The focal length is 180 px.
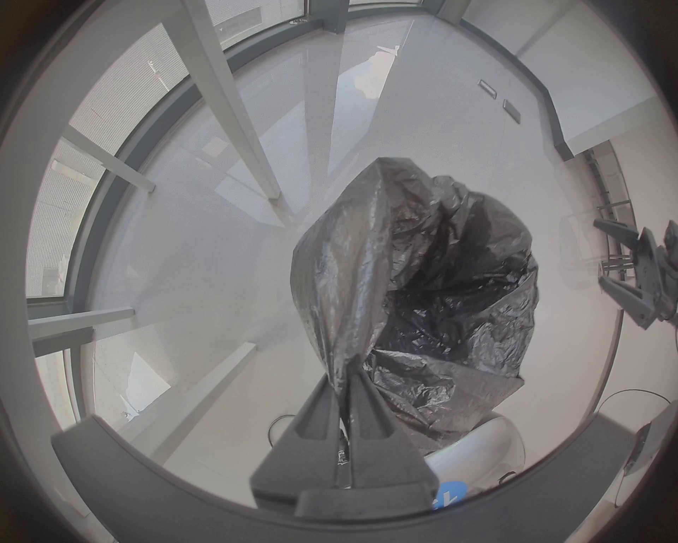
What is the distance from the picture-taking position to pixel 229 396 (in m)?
0.33

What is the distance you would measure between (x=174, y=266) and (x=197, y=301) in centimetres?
10.3

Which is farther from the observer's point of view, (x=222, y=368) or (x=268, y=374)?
(x=268, y=374)

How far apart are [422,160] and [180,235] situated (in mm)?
623

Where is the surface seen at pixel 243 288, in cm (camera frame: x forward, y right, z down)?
(34.9, -19.9, 3.6)

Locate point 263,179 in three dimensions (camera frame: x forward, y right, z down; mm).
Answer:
(281, -132, -159)

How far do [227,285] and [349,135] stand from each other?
44.7cm

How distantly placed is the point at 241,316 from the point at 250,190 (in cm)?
27.3

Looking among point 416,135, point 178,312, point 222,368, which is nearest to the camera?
point 222,368

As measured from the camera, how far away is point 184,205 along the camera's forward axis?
1.098 ft

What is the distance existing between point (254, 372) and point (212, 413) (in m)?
0.20

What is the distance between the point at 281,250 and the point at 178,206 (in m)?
0.29

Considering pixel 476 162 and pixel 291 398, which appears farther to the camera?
pixel 476 162

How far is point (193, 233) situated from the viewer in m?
0.34

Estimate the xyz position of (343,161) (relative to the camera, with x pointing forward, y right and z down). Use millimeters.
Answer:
(380, 9, -253)

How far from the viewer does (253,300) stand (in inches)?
13.82

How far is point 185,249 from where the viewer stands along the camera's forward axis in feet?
1.10

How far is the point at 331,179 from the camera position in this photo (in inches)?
14.78

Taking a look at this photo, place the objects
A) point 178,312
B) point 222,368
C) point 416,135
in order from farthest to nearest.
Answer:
1. point 416,135
2. point 178,312
3. point 222,368

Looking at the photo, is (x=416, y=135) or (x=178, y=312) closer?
(x=178, y=312)

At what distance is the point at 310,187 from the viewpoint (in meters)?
0.37

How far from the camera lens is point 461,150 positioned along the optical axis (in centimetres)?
42.0

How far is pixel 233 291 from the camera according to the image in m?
0.35
